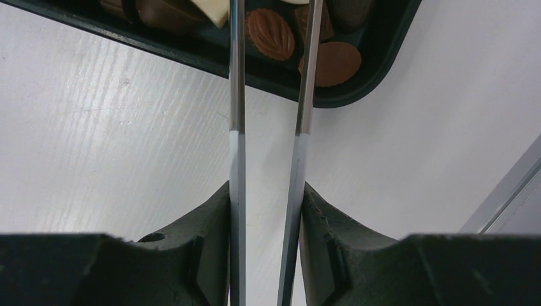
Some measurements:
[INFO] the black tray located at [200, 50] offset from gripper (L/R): 37 mm to the left
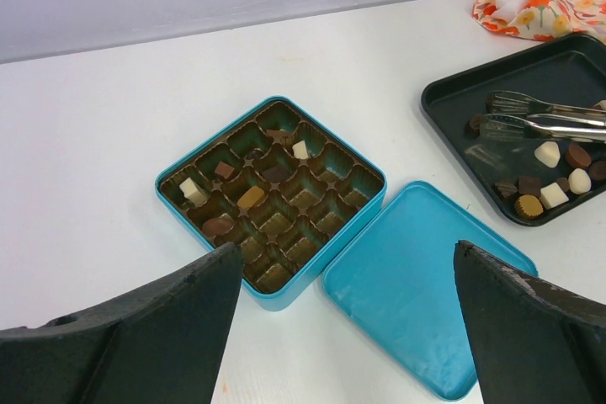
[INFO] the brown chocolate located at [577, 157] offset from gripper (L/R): 301 mm to the right
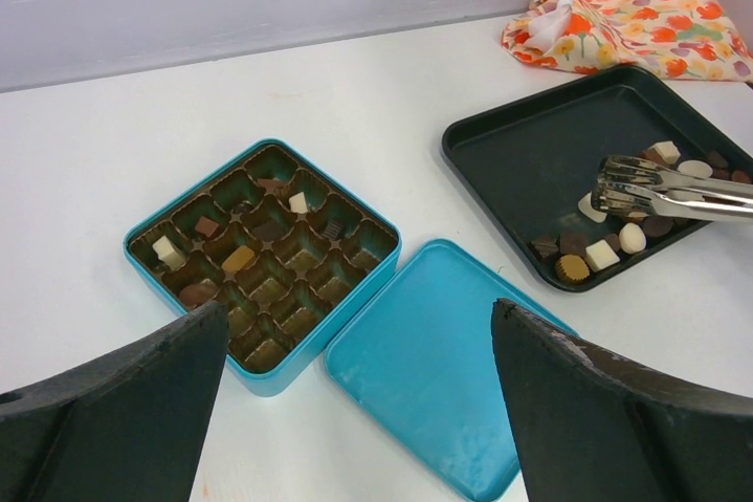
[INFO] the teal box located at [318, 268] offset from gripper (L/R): 38 mm to the left
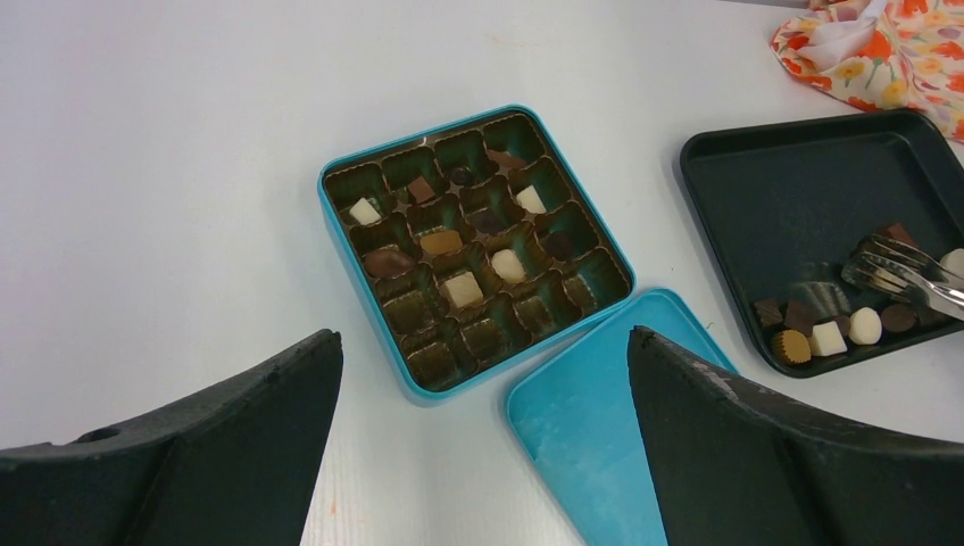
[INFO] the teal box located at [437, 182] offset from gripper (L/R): 37 mm to the left
